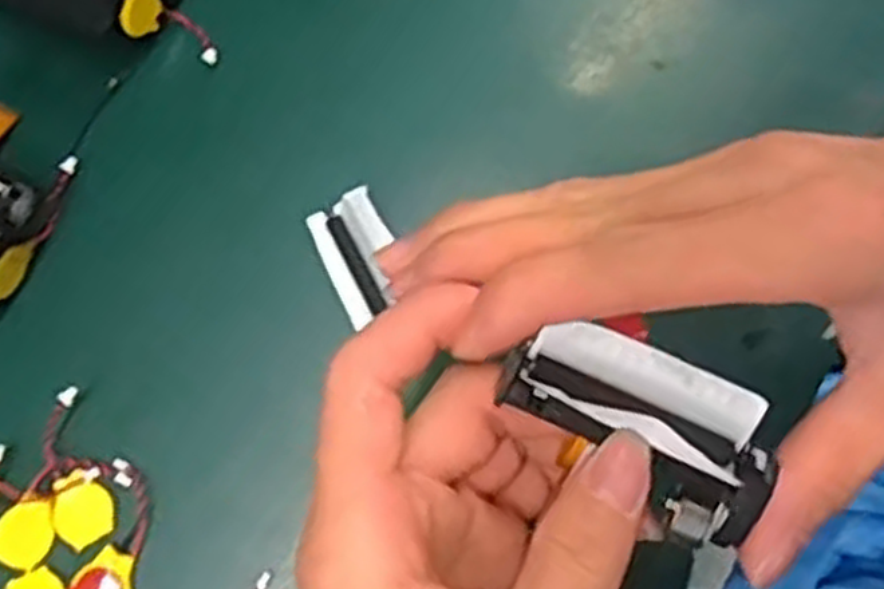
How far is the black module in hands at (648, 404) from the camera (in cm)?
24.0
